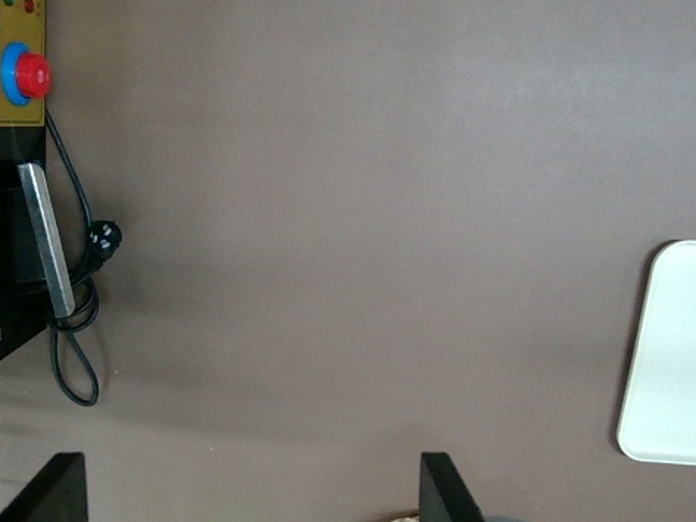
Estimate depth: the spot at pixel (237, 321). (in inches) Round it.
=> 25in
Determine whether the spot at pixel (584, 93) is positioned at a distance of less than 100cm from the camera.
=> yes
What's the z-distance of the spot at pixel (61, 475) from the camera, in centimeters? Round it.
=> 12cm
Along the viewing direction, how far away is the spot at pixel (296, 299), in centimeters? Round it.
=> 62cm
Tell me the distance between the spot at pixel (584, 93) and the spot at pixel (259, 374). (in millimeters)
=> 447mm
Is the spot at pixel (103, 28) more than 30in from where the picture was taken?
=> no
